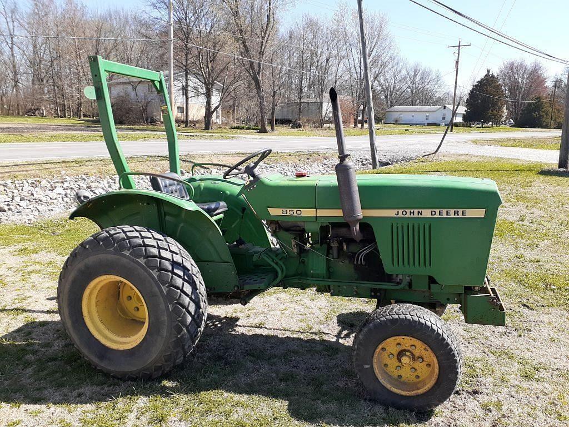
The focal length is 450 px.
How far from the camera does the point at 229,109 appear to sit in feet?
135

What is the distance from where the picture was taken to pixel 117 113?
110 feet

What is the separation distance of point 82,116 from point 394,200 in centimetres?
4377

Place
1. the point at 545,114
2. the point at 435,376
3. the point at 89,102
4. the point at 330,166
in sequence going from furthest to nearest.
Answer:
1. the point at 545,114
2. the point at 89,102
3. the point at 330,166
4. the point at 435,376

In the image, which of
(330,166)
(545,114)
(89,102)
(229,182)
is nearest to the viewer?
(229,182)

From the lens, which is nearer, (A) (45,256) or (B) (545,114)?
(A) (45,256)

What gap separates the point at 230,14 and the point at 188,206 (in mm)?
29468

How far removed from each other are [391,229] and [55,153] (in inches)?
452

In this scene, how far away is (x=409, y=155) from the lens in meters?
18.4

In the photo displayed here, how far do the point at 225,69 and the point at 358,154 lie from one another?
16444 mm

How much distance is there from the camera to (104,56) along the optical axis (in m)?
38.1

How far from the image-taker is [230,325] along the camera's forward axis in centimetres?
380

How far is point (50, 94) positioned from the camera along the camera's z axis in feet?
130

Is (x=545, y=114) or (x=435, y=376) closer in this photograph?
(x=435, y=376)

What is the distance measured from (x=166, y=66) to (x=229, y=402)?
3104 centimetres

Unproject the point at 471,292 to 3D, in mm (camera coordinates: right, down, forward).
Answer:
(1215, 514, 2914)

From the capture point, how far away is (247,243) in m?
3.59

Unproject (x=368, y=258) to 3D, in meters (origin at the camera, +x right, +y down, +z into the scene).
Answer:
(0.58, 0.31, 3.12)

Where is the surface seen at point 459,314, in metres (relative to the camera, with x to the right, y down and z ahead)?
(1.57, 0.91, 4.03)

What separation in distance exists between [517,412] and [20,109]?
44188mm

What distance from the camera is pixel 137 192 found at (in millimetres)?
3033

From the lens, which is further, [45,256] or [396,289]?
[45,256]

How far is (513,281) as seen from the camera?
4902mm
